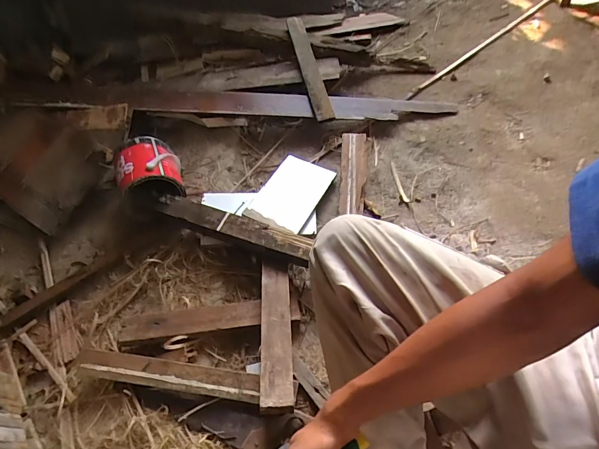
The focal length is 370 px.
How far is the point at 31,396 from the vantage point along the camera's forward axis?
77.3 cm

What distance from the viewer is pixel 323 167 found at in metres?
1.021

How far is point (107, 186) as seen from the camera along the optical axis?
1007 mm

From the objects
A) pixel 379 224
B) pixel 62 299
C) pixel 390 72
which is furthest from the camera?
pixel 390 72

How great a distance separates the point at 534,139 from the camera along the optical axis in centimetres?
99.4

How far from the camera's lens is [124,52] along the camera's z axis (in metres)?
1.359

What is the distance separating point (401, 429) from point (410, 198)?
0.579m

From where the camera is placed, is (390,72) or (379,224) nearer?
(379,224)

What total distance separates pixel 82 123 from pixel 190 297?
65.8 centimetres

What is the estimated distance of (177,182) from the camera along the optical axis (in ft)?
2.939

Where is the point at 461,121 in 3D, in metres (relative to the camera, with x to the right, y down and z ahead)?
(0.460, -0.291, 1.059)

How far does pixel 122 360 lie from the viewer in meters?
0.738

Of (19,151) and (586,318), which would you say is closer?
(586,318)

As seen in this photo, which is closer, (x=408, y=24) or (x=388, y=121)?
(x=388, y=121)

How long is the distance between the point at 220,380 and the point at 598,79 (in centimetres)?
125.5

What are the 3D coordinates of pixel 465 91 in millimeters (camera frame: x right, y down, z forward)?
(497, -397, 1116)

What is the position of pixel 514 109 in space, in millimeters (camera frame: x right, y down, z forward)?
(611, -326, 1064)

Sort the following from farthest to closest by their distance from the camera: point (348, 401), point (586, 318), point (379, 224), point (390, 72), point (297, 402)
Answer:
point (390, 72)
point (297, 402)
point (379, 224)
point (348, 401)
point (586, 318)

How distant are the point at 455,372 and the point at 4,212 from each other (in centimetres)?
120.6

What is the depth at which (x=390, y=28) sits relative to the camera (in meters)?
1.321

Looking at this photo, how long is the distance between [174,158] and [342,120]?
0.469 meters

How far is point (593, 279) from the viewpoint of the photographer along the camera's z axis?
0.273m

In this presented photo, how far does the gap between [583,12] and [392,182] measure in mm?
949
